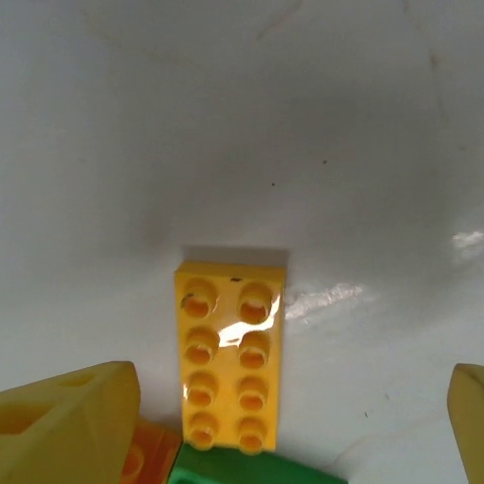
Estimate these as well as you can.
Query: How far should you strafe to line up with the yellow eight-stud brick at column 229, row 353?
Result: 0.8 in left
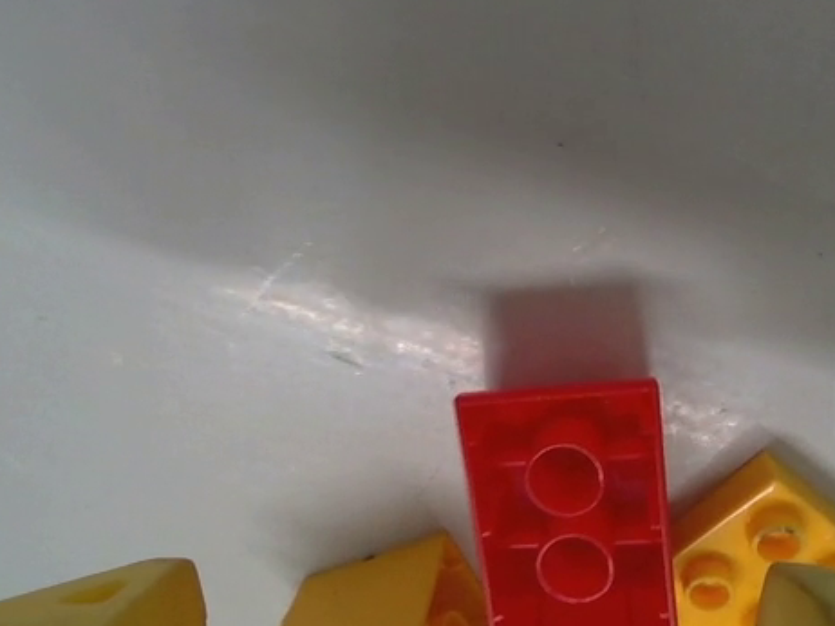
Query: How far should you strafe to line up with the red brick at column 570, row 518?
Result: 0.6 in right
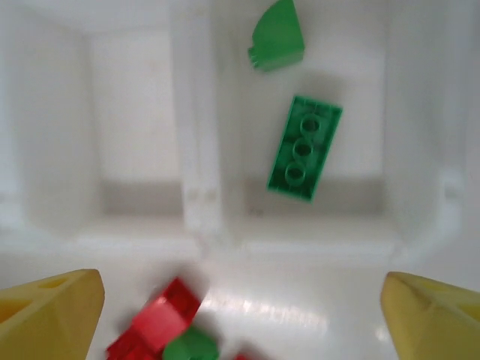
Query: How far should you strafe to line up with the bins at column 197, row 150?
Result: 0.9 in left
